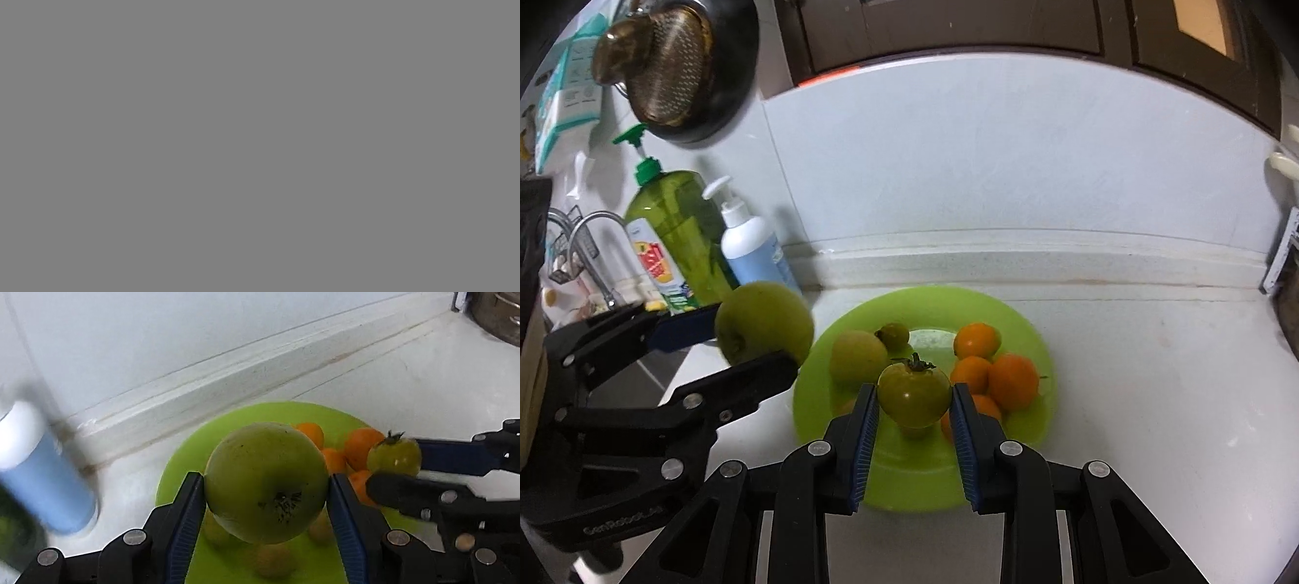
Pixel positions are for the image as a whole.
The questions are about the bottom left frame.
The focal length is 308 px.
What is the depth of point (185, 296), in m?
0.270
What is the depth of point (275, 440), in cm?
10.9
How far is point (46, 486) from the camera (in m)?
0.180
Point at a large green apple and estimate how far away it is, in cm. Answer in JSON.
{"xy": [266, 481], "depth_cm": 10.1}
